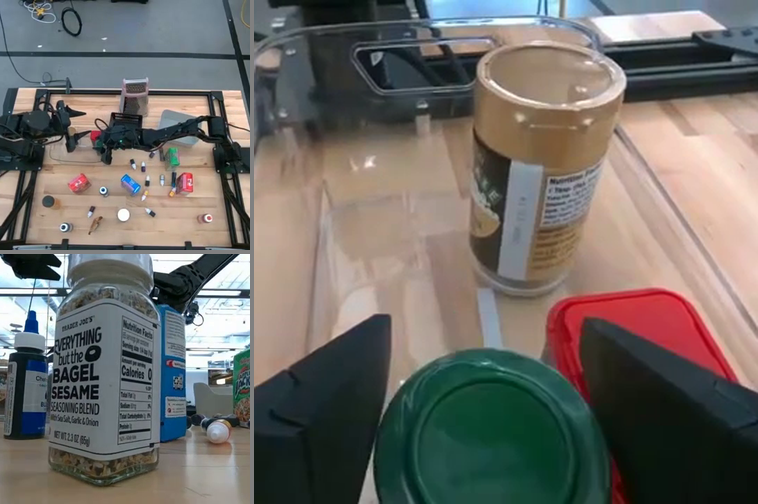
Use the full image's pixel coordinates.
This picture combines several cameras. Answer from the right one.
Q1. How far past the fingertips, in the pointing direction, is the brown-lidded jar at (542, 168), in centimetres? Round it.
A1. Approx. 8cm.

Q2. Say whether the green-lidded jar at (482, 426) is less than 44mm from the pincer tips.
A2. yes

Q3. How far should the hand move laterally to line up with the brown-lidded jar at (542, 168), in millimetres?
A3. 25mm to the right.

